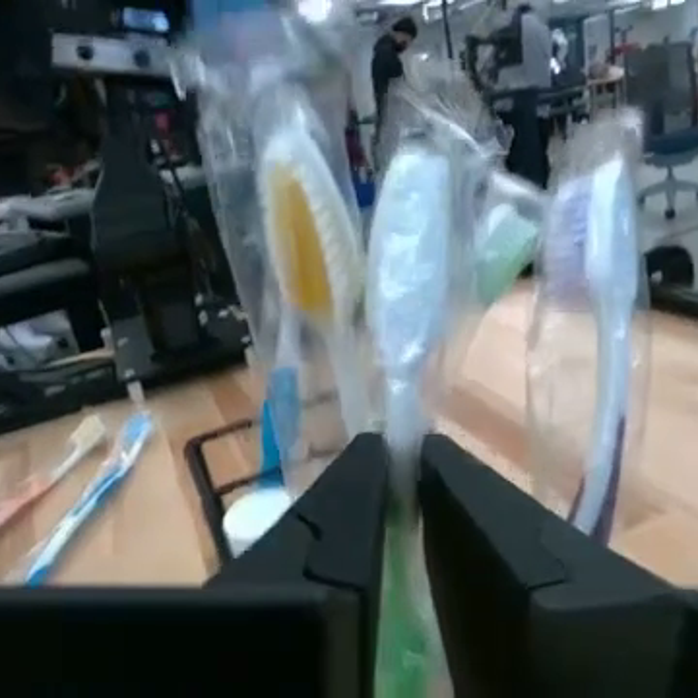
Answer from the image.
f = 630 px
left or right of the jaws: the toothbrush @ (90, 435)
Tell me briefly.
I'm going with left.

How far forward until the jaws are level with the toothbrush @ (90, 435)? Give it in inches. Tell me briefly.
I'd say 12.8 inches.

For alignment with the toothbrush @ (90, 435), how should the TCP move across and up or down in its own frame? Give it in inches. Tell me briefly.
Go 7.9 inches to the left and 6.7 inches down.

